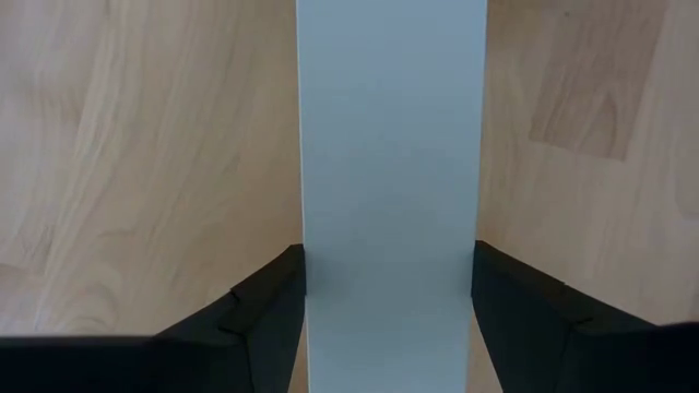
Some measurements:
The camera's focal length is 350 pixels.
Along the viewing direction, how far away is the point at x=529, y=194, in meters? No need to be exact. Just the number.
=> 0.16
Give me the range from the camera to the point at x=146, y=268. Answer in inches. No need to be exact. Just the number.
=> 7
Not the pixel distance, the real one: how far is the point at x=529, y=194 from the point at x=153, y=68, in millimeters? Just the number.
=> 191
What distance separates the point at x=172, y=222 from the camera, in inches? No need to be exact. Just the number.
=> 7
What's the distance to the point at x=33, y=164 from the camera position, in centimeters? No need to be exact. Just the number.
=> 18
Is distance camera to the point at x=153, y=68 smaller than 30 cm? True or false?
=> true
